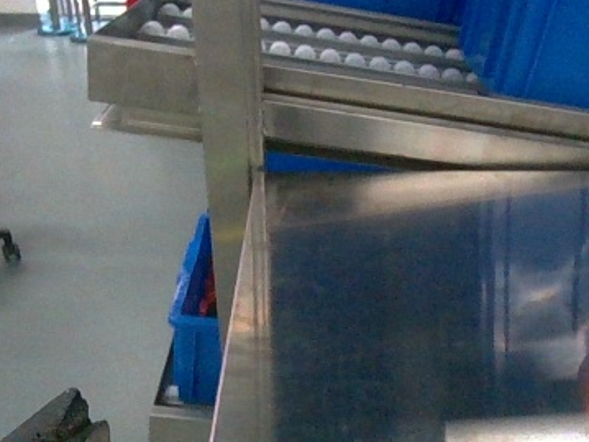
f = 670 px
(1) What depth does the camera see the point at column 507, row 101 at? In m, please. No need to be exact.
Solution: It's 0.76 meters away.
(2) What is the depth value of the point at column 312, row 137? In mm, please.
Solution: Roughly 737 millimeters.
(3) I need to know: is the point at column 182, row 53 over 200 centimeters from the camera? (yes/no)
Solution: no
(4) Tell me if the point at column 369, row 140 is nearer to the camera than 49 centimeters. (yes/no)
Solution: no
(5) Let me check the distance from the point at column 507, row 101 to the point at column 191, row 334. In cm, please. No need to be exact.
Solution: The distance is about 55 centimeters.
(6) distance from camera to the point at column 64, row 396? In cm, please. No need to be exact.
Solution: 10 centimeters, roughly.
